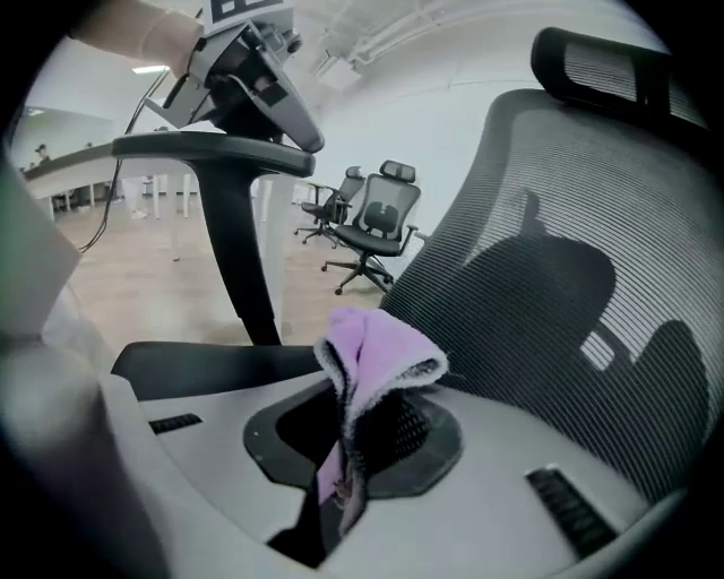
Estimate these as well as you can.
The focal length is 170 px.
Q: depth of the spot at (439, 182)
Use m. Reply in plain English.
A: The spot at (439, 182) sits about 1.212 m away.
Q: Of the spot at (210, 364) and the spot at (309, 266), which one is farther from the camera? Reply in plain English.
A: the spot at (309, 266)
Q: Quick sanity check: the spot at (444, 184) more than 2.3 m out from the camera?
A: no
Q: In terms of distance from the camera, does the spot at (300, 216) exceed the spot at (483, 274)?
A: yes
Q: Where along the depth axis is the spot at (474, 219), counting from the camera in m? Reply in plain English.
A: Roughly 0.174 m from the viewpoint.
Q: Measure the spot at (309, 266) to the spot at (439, 182), straight line. Use m. Reply in plain English.
A: 1.348 m
